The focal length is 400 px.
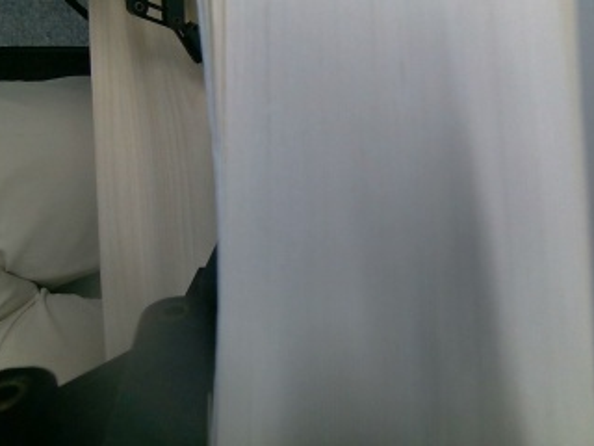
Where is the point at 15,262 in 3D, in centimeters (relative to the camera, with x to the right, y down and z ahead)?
(-25.1, 3.6, 35.9)

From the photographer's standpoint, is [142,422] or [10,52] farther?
[10,52]

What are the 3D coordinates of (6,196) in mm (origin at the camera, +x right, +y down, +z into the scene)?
(-246, -23, 340)

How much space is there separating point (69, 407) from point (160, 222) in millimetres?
231

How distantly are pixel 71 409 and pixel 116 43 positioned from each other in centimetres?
30.0

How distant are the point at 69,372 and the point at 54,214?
0.447 feet

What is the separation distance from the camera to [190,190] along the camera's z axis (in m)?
0.280

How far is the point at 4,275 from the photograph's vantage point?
0.353 meters

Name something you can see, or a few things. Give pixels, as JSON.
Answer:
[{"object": "book", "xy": [407, 233]}]

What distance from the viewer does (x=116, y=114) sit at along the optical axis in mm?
285

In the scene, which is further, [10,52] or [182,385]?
[10,52]

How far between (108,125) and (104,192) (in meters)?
0.048

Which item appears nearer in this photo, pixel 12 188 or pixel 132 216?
pixel 132 216

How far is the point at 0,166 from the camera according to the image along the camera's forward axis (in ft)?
1.113

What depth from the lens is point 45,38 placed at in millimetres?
999

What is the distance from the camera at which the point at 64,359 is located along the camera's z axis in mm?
345

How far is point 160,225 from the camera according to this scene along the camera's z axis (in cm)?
27.6

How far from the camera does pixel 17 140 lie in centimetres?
34.6
